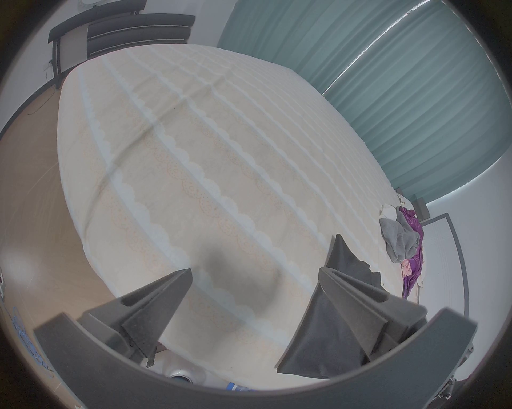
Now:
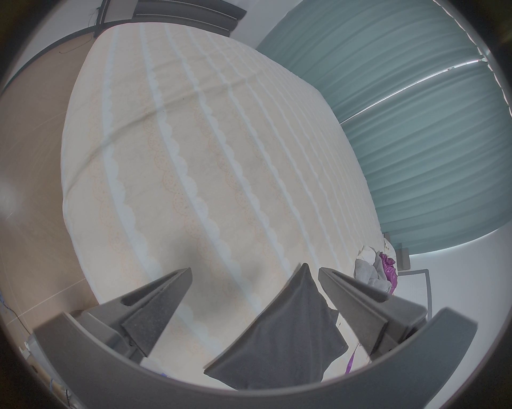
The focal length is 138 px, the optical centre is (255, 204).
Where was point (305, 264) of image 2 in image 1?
[338, 235]
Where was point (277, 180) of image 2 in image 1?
[288, 161]
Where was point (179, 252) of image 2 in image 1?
[222, 254]
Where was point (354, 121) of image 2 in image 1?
[335, 88]
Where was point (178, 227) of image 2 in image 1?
[213, 231]
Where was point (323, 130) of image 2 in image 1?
[309, 104]
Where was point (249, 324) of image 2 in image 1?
[307, 306]
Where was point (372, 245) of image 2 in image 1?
[389, 202]
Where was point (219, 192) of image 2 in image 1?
[241, 186]
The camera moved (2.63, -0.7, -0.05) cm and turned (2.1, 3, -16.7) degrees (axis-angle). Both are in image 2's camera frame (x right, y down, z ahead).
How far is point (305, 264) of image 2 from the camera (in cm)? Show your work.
Match in image 1: (338, 235)
Lens distortion: too large to triangulate
Estimated depth ≈ 22.8 cm
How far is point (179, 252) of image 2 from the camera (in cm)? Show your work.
Match in image 1: (222, 254)
Lens distortion: too large to triangulate
Estimated depth ≈ 13.0 cm
